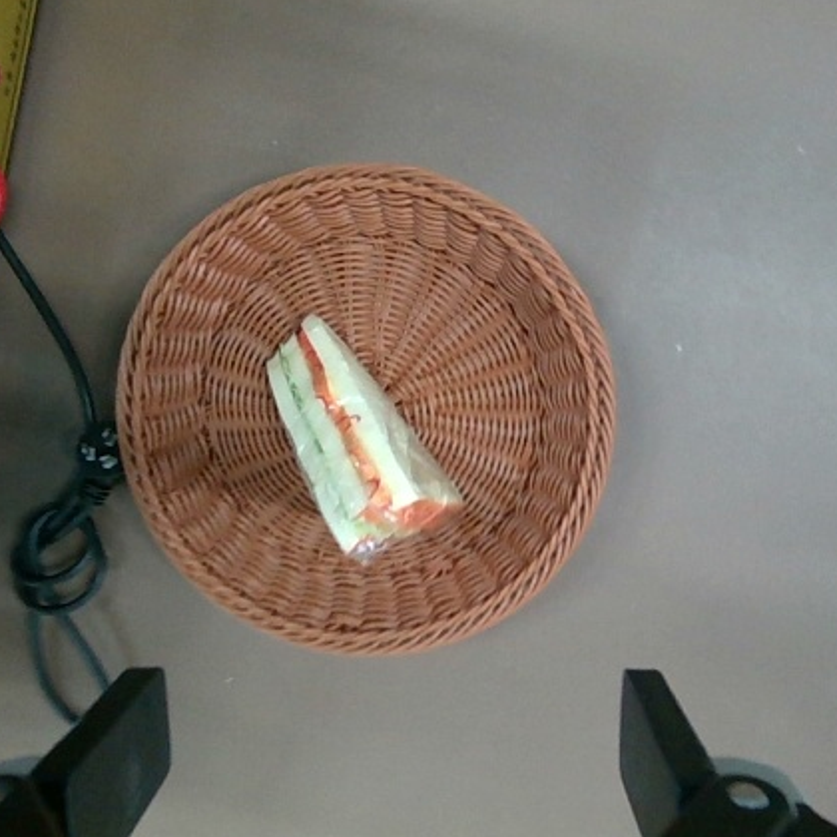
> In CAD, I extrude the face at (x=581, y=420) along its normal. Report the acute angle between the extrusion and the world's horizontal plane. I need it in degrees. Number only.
27
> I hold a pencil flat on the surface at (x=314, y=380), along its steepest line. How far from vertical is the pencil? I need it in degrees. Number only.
42
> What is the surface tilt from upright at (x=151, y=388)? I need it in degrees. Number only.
28
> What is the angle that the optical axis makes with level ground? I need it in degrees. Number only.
80
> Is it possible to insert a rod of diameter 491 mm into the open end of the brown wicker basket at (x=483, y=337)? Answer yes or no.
no
